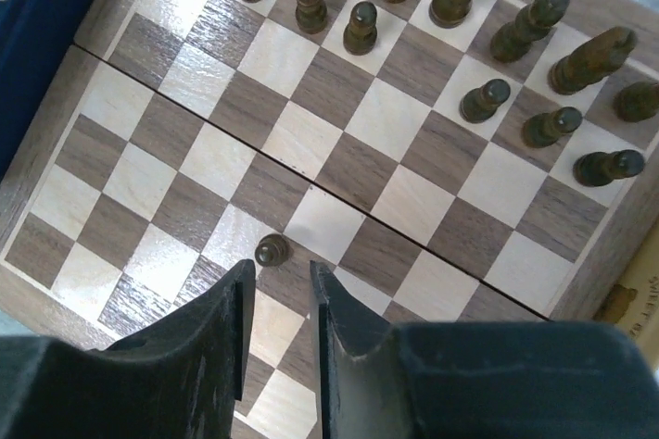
**Question:** Does the direction the gripper faces take it within 0.051 metres of the board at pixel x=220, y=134?
**Answer:** Yes.

**Question:** Tell me whether the dark blue tray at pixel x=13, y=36 or the dark pawn at pixel x=600, y=167 is closer to the end effector's fingertips.
**Answer:** The dark pawn.

**Question:** How far does the camera sit from the board?
**Answer:** 0.199 metres.

